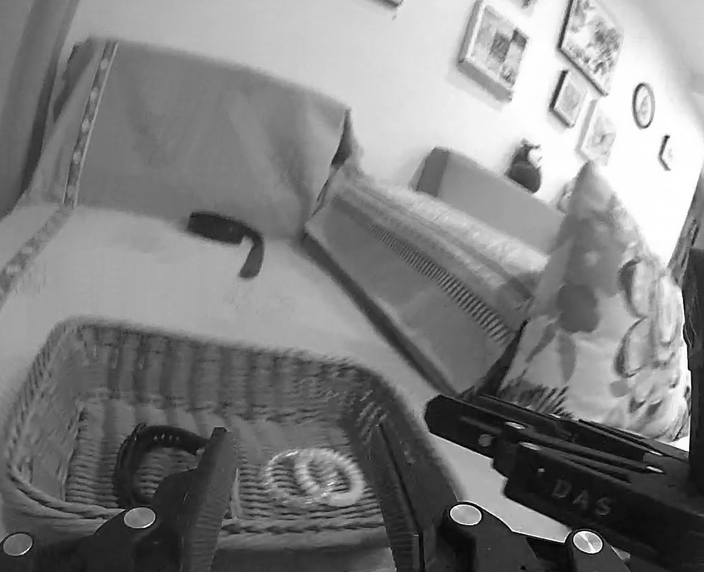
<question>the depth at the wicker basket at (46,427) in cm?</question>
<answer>19.6 cm.</answer>
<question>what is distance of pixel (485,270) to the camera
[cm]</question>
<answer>66.2 cm.</answer>
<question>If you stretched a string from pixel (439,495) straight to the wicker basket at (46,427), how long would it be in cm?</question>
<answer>23.9 cm.</answer>
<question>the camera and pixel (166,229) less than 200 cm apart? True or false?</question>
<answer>True.</answer>
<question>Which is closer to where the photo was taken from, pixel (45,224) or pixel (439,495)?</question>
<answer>Pixel (439,495).</answer>
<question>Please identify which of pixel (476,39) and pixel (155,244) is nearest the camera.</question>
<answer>Pixel (155,244).</answer>
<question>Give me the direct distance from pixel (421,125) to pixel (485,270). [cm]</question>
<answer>94.5 cm.</answer>
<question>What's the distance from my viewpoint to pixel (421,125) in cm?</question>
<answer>142.8 cm.</answer>
